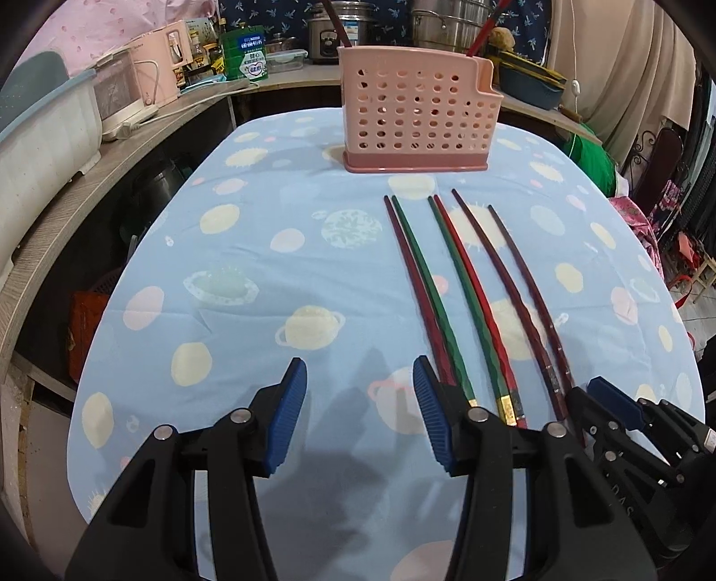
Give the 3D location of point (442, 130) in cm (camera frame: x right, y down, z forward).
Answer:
(9.3, -17.7, 25.7)

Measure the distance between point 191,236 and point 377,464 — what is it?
25.7 cm

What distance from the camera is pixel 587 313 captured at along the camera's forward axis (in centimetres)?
17.9

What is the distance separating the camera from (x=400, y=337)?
174 millimetres

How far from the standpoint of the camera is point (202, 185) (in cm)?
29.8

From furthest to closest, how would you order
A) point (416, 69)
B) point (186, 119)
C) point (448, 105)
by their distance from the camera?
point (186, 119), point (448, 105), point (416, 69)

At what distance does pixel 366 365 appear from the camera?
0.164m

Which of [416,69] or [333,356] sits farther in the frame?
[416,69]

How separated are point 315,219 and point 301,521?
0.234 m

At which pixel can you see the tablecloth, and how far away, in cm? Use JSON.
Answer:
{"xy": [278, 267], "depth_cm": 21.0}

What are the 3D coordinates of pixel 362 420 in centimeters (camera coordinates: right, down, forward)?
(0.3, 7.3, 14.3)

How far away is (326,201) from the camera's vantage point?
261 mm

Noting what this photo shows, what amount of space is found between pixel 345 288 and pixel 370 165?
170 mm

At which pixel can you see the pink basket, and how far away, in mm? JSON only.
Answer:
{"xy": [419, 111], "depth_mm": 241}

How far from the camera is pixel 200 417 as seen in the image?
5.45 inches

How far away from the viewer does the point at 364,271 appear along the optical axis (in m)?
0.208

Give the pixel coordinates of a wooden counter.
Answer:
[67,209]

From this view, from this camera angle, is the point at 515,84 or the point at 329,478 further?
the point at 515,84

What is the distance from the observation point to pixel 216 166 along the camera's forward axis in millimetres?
328

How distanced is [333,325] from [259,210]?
15.3 centimetres
